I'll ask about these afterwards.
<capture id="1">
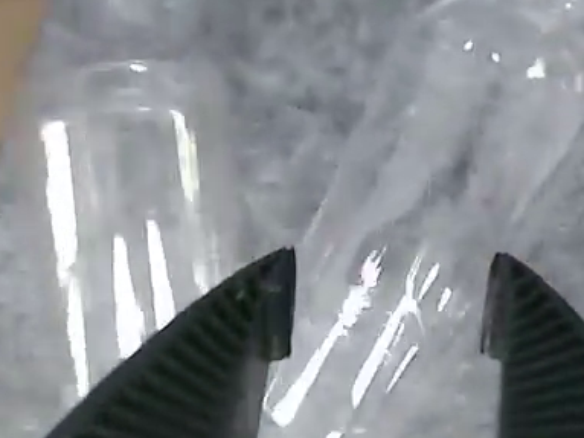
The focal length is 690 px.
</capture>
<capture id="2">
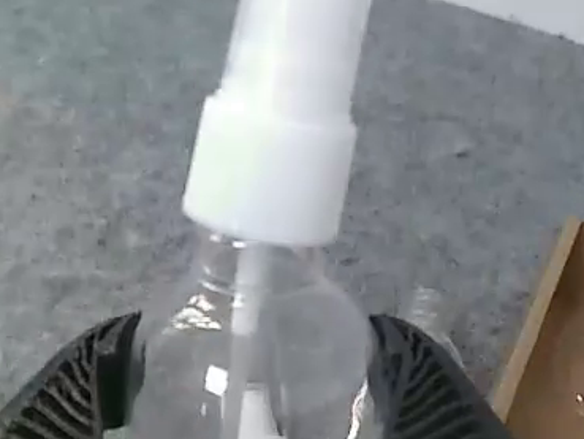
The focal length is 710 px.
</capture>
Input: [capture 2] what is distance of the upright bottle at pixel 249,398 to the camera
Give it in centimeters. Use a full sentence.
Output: The distance from the camera to the upright bottle at pixel 249,398 is 12 cm.
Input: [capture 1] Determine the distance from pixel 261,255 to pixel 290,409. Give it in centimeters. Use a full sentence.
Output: The distance from pixel 261,255 to pixel 290,409 is 5 cm.
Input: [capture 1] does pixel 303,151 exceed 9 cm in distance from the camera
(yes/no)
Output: Yes.
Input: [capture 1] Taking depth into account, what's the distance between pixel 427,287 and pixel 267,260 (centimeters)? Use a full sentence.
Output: The distance from pixel 427,287 to pixel 267,260 is 6 cm.
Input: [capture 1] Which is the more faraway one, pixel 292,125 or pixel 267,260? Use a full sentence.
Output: When pixel 292,125 and pixel 267,260 are compared by camera distance, the farther is pixel 292,125.
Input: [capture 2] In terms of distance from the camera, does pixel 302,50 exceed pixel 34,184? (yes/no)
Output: No.
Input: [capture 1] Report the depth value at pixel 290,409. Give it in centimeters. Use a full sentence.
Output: The estimated depth of pixel 290,409 from the camera is 20 cm.
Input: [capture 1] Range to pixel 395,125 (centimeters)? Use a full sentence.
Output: Pixel 395,125 has a depth from the camera of 16 cm.
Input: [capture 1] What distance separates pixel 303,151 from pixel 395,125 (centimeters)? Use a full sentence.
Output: The distance from pixel 303,151 to pixel 395,125 is 2 cm.
